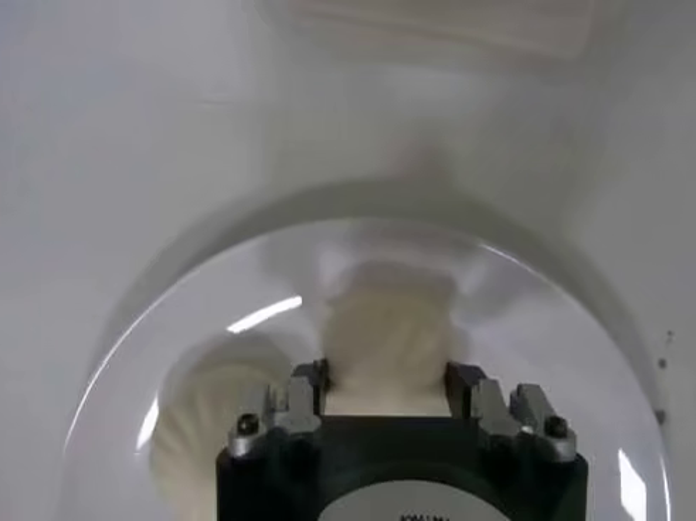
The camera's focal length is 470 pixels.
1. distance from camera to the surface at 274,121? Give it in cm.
about 25.0cm
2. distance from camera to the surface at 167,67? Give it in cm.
about 25.0cm
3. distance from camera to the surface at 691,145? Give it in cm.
about 24.5cm
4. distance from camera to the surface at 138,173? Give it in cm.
about 25.3cm
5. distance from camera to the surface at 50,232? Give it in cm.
about 25.5cm
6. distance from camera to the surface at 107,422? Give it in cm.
about 23.8cm
